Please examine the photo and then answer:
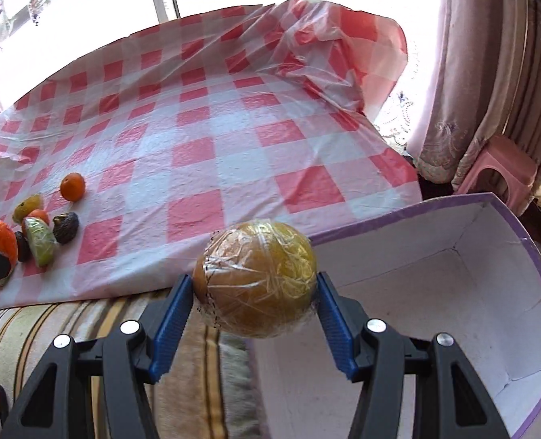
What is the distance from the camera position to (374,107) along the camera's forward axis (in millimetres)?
360

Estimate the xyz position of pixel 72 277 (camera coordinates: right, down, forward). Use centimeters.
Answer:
(-20.2, 6.1, 19.1)

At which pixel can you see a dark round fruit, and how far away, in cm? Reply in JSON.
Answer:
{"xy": [66, 227], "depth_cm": 21.3}

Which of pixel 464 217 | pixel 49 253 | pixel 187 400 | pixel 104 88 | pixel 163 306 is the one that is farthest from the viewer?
pixel 104 88

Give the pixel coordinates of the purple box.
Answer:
(538,266)

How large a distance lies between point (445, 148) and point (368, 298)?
964mm

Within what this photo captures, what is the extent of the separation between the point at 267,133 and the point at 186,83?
0.339m

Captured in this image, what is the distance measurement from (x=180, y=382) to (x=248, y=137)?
0.913ft

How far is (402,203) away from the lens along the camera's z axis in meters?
0.217

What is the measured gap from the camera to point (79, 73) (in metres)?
0.442

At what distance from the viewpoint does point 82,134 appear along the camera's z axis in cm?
41.6

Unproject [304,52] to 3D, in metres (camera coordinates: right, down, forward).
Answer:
(0.065, -0.295, 0.365)

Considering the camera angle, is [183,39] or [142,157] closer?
[142,157]

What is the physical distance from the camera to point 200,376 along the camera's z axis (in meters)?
0.140

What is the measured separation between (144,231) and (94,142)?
0.307m

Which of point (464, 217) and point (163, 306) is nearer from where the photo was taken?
point (163, 306)

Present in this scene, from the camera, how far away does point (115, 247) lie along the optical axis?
8.33 inches

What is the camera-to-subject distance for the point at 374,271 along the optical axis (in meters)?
0.276

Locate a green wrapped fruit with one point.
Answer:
[39, 241]

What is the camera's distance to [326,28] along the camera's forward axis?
0.910 ft
